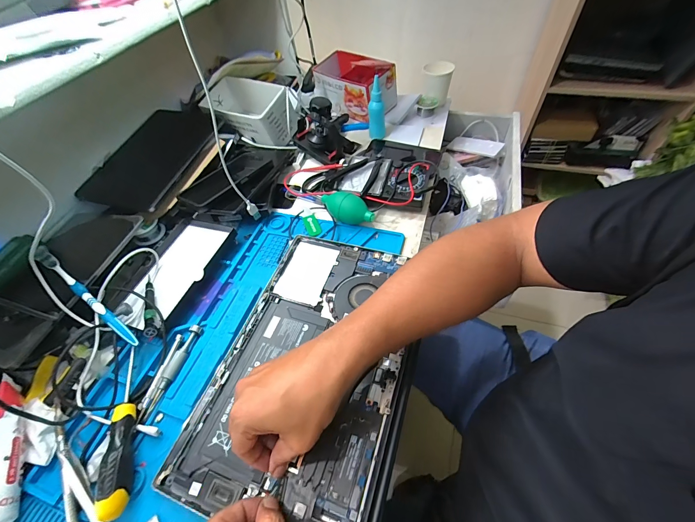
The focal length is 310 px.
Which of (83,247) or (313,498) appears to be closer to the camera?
(313,498)

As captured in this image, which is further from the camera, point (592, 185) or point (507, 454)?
point (592, 185)

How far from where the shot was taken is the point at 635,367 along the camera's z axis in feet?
0.67

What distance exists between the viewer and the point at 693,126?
2.670 feet

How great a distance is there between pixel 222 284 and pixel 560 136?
3.917 feet

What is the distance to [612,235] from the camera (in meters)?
0.24

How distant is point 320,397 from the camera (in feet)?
0.86

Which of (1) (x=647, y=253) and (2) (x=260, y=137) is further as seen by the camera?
(2) (x=260, y=137)

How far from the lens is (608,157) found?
3.535 ft

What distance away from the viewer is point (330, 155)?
0.62 m

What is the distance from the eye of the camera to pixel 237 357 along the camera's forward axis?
1.277ft

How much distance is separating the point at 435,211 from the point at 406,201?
19.8 centimetres

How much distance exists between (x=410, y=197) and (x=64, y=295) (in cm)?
50.0

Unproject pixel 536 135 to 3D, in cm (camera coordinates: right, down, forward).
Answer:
(65.0, -43.2, 106.6)

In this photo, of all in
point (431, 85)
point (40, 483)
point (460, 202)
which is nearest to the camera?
point (40, 483)

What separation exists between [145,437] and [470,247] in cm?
41.6

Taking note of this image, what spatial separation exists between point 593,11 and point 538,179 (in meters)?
0.57

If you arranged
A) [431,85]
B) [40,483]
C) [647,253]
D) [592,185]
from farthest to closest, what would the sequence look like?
[592,185], [431,85], [40,483], [647,253]

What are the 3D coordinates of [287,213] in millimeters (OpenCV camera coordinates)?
(-114, -91, 588)

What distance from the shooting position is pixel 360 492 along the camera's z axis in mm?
296

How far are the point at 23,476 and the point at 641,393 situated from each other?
1.846 feet

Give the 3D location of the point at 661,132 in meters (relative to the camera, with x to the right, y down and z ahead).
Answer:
(1.010, -0.412, 0.996)

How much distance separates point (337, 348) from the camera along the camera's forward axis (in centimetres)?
27.4
